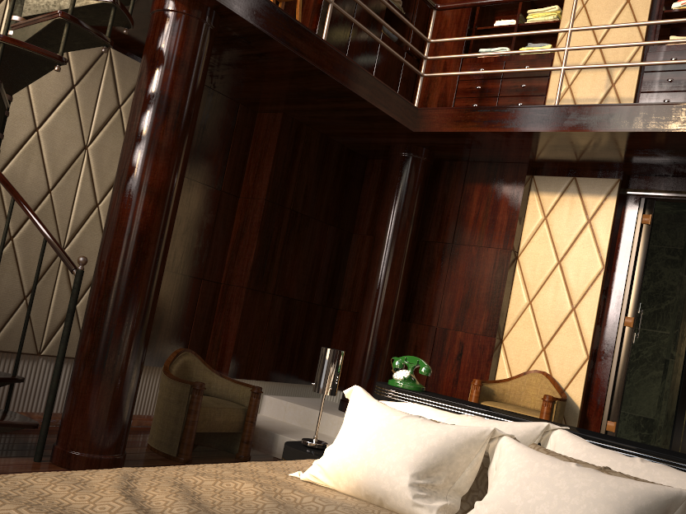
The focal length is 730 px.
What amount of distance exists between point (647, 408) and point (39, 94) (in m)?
4.96

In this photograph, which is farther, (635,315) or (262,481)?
(635,315)

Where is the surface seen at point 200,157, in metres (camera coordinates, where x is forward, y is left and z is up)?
(4.76, 0.92, 0.64)

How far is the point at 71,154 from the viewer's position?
403 centimetres

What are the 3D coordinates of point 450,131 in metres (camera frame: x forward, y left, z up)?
(4.67, -0.68, 0.80)

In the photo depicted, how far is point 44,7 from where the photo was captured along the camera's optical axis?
312 cm

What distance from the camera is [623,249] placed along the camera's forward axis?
477 centimetres

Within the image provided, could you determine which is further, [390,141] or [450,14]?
[450,14]

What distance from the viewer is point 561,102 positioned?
5.07 m

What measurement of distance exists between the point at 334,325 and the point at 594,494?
4.07 meters

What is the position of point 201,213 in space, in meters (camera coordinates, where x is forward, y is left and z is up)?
(4.81, 0.93, 0.28)

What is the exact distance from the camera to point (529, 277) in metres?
4.96

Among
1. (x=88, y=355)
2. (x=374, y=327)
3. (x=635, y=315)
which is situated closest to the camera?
(x=88, y=355)

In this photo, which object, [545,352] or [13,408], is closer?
[13,408]

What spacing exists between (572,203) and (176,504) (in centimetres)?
389

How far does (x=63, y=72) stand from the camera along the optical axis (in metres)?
3.94

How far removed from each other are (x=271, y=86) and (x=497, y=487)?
3.24m

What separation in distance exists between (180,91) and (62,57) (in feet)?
2.11

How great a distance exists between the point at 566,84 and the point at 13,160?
356 centimetres

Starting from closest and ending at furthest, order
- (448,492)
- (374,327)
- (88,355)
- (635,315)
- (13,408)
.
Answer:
(448,492)
(88,355)
(13,408)
(635,315)
(374,327)

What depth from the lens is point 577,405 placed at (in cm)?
461

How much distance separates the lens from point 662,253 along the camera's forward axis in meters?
6.02

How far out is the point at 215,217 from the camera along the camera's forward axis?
4.92 m
